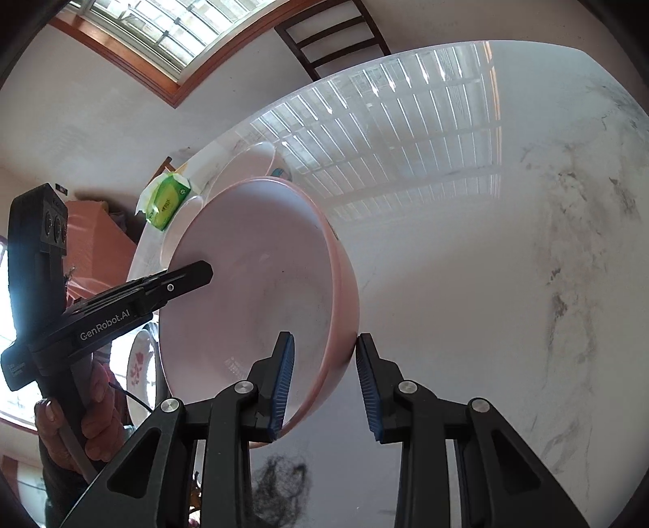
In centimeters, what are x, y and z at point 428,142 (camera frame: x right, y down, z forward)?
(10.6, -13.5, 21.2)

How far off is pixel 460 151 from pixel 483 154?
24mm

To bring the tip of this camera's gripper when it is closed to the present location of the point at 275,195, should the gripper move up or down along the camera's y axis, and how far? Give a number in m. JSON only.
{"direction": "up", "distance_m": 0.085}

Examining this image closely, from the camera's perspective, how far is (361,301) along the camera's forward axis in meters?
0.195

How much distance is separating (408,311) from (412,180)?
12.1 centimetres

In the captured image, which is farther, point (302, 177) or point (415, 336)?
point (302, 177)

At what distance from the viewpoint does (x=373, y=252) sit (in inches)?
8.04

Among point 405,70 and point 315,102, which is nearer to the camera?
point 405,70

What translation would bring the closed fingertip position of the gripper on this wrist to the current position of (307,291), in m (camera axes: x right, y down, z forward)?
(-0.012, -0.026, 0.041)

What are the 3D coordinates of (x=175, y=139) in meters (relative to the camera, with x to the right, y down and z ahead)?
(-0.873, -0.805, 1.119)

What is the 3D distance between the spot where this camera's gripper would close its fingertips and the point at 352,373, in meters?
0.063

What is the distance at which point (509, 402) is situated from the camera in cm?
11.2

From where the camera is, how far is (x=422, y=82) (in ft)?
0.818

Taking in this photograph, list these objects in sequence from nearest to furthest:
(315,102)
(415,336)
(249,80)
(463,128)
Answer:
(415,336), (463,128), (315,102), (249,80)

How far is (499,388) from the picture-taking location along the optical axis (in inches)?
4.70

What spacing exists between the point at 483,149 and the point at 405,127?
96 mm

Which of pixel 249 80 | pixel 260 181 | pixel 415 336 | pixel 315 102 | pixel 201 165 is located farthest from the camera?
pixel 249 80

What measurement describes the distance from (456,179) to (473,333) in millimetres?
130

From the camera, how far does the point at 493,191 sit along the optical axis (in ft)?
0.533

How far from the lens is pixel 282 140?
1.178 feet

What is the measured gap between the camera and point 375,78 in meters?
0.304

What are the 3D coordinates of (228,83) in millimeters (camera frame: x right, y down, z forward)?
(-435, -874, 821)

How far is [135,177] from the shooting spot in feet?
4.543

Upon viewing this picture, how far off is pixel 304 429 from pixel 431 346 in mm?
121

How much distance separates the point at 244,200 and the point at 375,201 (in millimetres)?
121

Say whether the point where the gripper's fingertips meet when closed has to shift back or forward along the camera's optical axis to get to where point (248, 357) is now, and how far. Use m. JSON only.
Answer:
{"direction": "forward", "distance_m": 0.045}

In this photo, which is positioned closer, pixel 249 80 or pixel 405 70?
pixel 405 70
